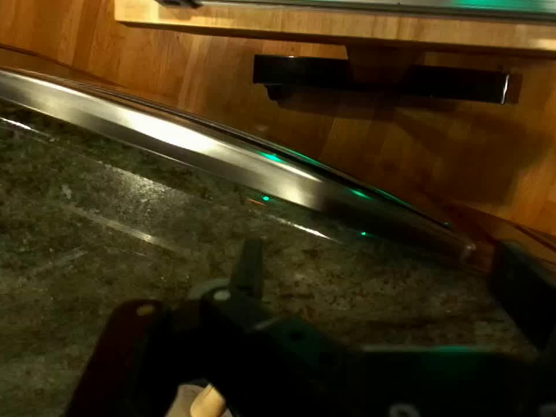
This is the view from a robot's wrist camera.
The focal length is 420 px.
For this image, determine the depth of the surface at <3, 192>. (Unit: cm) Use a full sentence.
Relative to the camera, the surface at <3, 192> sits at a depth of 36.4 centimetres.

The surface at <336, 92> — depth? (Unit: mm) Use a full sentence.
The z-distance from the camera to the surface at <336, 92> is 1186 millimetres.

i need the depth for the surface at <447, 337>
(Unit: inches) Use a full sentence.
From where the picture was taken, the surface at <447, 337> is about 12.1 inches away.

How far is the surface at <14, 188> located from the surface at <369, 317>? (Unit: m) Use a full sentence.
The surface at <14, 188> and the surface at <369, 317> sit about 0.306 metres from each other.

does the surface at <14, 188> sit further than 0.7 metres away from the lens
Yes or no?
No

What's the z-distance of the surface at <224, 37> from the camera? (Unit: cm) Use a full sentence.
In this image, the depth of the surface at <224, 37> is roughly 122.4 centimetres.

